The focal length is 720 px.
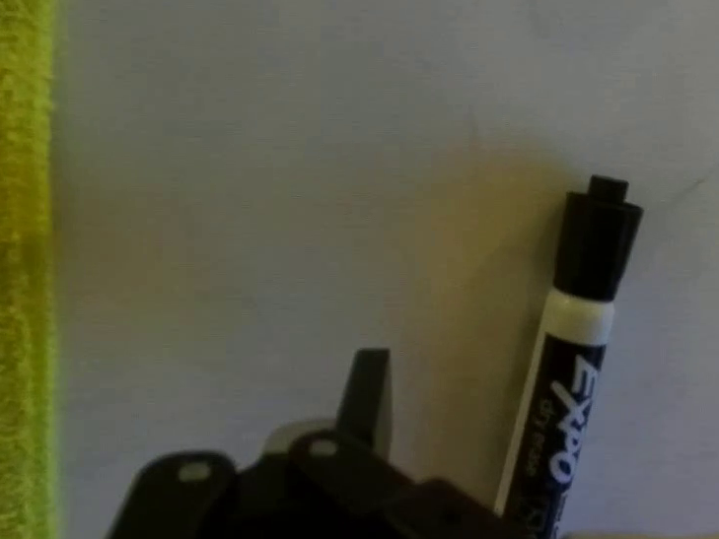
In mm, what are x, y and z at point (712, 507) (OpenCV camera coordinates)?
(104, 70, 202)

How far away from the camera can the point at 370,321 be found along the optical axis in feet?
0.584

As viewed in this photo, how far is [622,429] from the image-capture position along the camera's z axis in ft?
0.631

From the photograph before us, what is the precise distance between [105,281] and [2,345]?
0.083 ft

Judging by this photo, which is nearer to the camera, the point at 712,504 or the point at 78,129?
the point at 78,129

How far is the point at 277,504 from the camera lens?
0.369ft

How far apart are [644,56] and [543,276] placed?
58mm

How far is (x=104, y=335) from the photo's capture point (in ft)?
0.570

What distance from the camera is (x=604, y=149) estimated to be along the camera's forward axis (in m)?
0.171

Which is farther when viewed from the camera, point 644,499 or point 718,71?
point 644,499

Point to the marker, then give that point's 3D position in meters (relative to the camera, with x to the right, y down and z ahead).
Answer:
[572,378], at (0.052, 0.027, 0.172)

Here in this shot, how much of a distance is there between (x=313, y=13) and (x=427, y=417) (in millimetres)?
101

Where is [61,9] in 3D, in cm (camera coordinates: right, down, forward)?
(-5.9, -5.2, 15.5)

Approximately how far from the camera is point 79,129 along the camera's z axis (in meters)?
0.161

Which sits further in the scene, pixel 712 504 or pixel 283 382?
pixel 712 504

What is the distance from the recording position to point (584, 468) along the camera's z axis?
19.5 cm

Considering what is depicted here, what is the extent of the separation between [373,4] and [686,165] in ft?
0.283

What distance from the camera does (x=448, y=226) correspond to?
0.569ft
